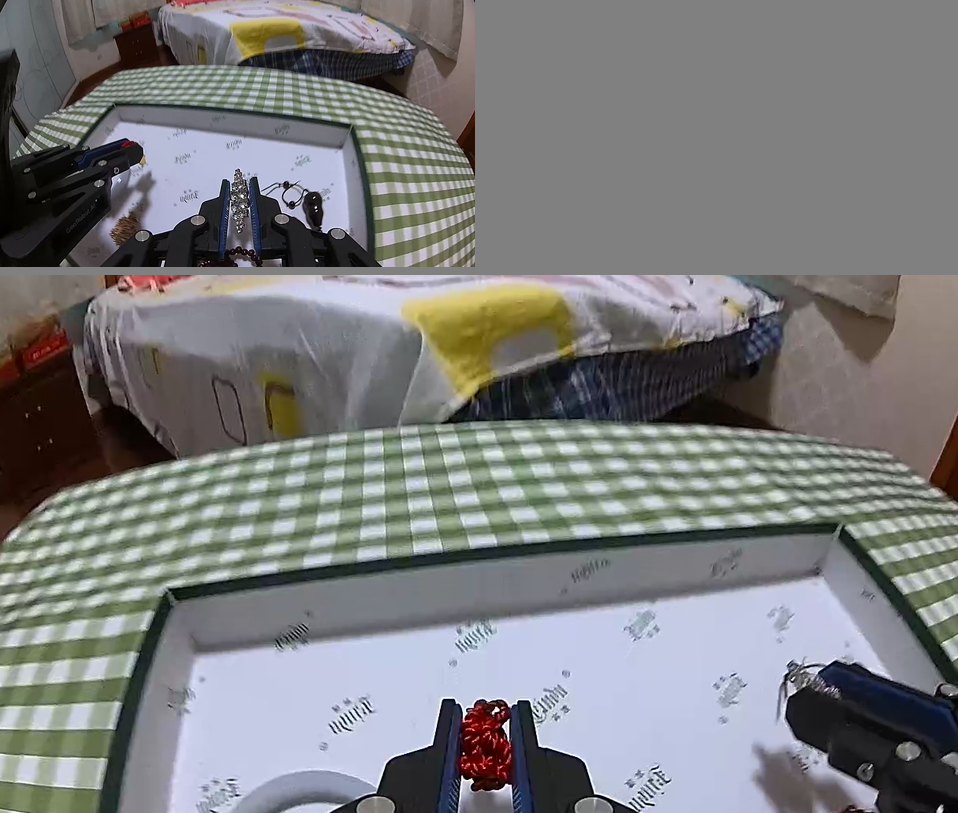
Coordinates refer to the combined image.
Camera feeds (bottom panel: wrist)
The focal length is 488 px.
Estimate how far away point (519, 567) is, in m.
0.193
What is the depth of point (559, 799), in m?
0.080
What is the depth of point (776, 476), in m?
0.345
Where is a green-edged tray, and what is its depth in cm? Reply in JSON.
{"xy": [644, 549], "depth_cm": 19.9}
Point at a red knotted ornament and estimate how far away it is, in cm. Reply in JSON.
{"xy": [483, 749], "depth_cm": 11.2}
